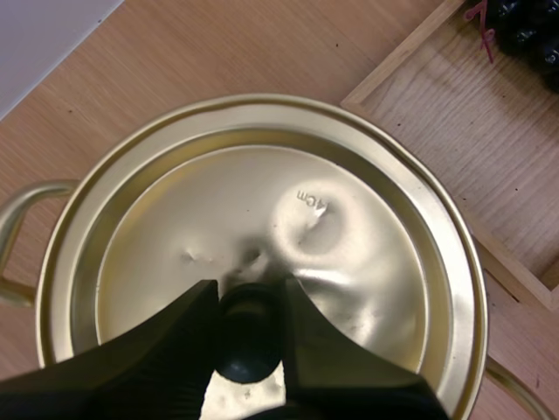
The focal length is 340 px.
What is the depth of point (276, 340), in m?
0.11
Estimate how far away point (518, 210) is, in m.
0.20
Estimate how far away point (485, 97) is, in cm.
20.1
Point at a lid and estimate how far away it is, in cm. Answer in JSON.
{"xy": [239, 185], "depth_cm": 13.6}
